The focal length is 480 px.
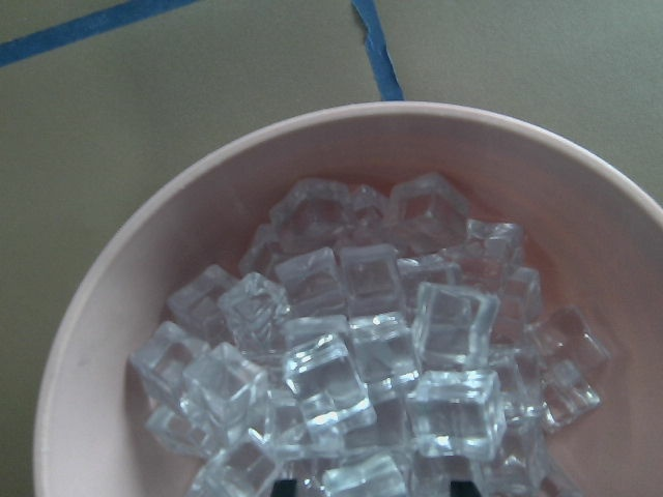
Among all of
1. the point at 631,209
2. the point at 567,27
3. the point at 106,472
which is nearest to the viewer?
the point at 631,209

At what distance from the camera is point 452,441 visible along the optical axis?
5.80 inches

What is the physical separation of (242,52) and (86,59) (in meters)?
0.074

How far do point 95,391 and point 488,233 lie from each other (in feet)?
0.476

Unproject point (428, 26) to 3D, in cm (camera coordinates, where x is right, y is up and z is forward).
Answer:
(4.5, 10.3, 22.4)

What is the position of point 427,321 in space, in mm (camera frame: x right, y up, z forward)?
(32, -25, 164)

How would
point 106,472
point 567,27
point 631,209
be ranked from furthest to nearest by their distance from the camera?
point 567,27, point 106,472, point 631,209

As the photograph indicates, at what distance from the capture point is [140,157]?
0.742 ft

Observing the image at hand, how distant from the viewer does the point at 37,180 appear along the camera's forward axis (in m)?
0.226

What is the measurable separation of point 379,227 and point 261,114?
88 mm

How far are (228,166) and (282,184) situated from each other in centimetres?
3.5

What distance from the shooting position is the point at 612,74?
225 mm

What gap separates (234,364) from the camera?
16.7cm

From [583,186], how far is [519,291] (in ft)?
0.188

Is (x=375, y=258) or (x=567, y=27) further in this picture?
(x=567, y=27)

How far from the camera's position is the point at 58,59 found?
0.225 metres

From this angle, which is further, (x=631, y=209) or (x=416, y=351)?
(x=416, y=351)

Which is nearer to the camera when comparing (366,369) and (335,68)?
(366,369)

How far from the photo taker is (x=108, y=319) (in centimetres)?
14.4

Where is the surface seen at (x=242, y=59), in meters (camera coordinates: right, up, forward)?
(-0.042, 0.088, 0.225)

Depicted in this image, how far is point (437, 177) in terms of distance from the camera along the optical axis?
172 millimetres

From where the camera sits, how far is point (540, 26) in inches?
8.84

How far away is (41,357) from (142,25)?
0.165 metres
